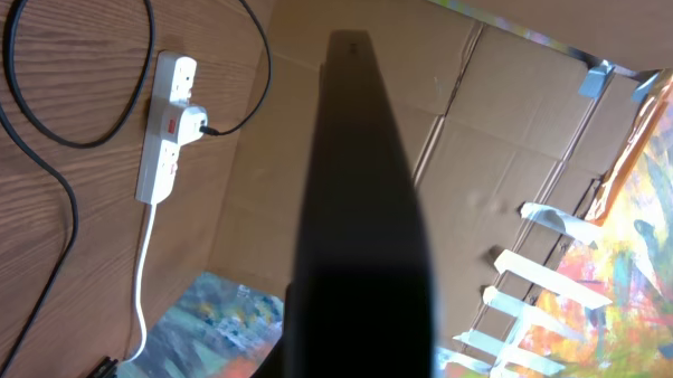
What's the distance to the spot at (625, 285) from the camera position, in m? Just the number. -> 0.920
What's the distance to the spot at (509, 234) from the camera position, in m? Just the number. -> 0.907
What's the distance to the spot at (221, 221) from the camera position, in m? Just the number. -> 0.958
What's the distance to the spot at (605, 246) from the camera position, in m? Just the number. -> 0.896
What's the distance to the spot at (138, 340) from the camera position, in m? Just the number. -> 0.665
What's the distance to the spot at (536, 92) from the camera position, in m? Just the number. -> 0.812
